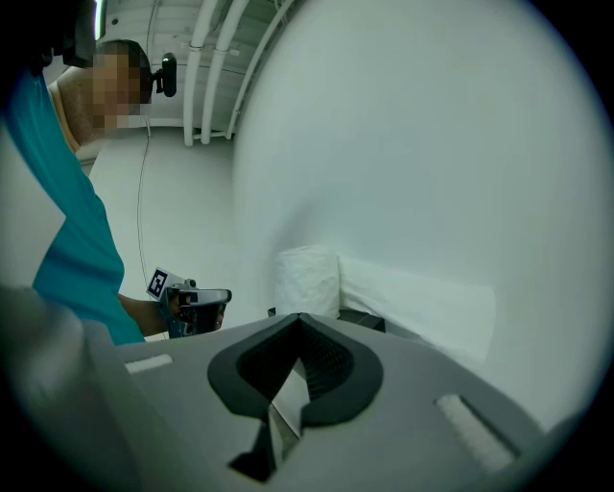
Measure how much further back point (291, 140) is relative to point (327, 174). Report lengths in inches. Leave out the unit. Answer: 3.9
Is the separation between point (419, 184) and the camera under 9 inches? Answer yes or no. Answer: Yes
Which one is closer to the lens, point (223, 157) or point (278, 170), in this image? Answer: point (278, 170)
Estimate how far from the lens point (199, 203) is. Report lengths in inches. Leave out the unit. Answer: 41.7
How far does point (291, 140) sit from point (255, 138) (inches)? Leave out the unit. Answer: 17.8
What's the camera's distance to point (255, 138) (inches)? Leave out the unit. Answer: 25.3
